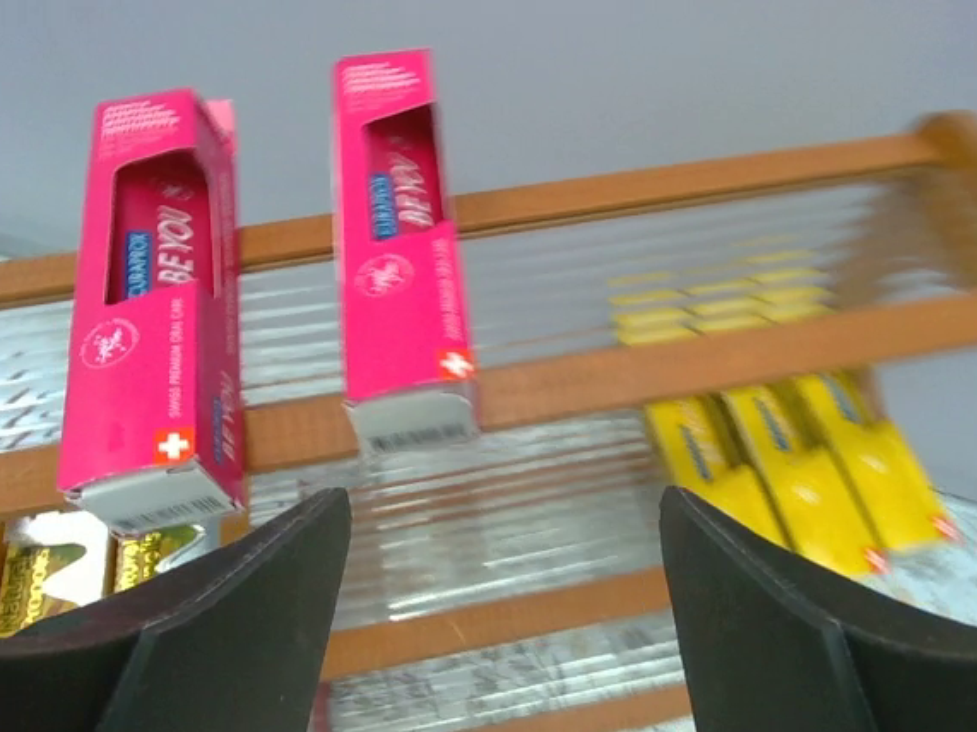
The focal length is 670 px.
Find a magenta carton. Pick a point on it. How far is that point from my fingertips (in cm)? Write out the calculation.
Where the fingertips would meet: pixel (502, 504), depth: about 14.9 cm
Magenta carton: pixel (153, 411), depth: about 17.3 cm
Ahead = object depth - fingertip depth = 17.3 - 14.9 = 2.4 cm
Right of the fingertips: about -9.1 cm
Down from the fingertips: about -2.1 cm
Distance = sqrt(ahead^2 + right^2 + down^2) = sqrt(2.4^2 + (-9.1)^2 + (-2.1)^2) = 9.6 cm
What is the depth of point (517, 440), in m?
0.385
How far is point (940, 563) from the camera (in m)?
0.489
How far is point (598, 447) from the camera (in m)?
0.377
